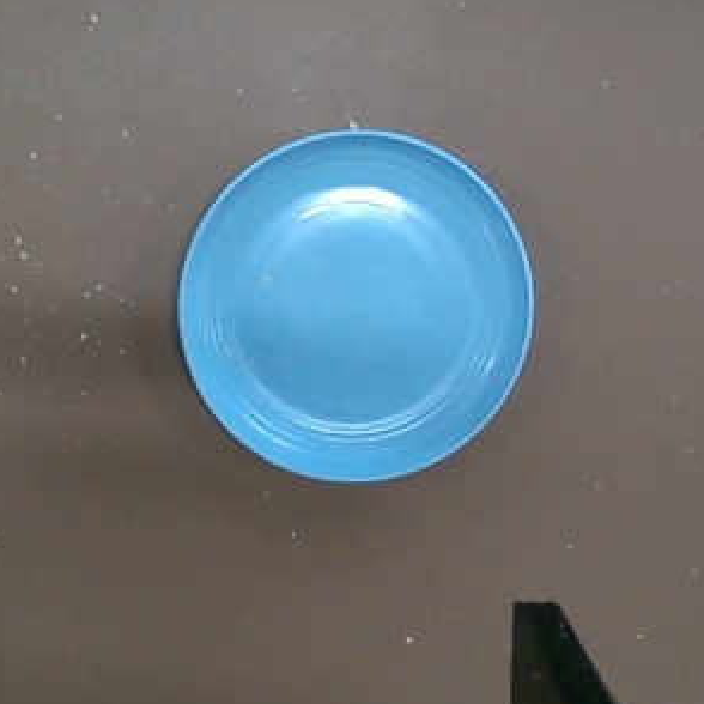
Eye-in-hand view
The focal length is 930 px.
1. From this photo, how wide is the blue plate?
My estimate is 200 millimetres.
